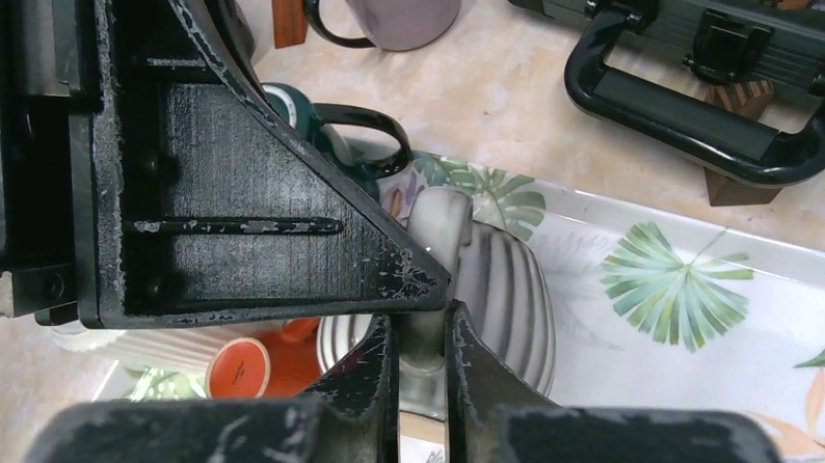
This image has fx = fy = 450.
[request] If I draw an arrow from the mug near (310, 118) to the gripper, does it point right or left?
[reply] right
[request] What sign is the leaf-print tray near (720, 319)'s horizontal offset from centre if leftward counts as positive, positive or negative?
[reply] negative
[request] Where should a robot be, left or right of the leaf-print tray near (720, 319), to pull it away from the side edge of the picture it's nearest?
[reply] left
